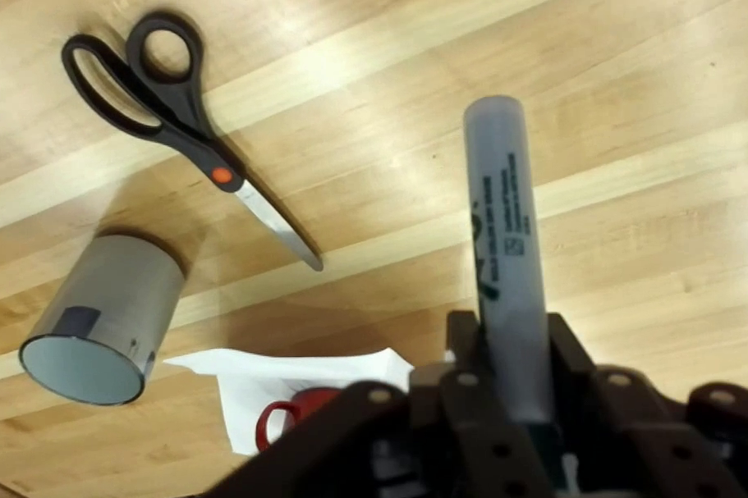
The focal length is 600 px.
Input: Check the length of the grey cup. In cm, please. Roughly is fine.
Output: 11
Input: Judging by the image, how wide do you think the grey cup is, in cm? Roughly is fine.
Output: 7
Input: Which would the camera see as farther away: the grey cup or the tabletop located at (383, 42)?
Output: grey cup
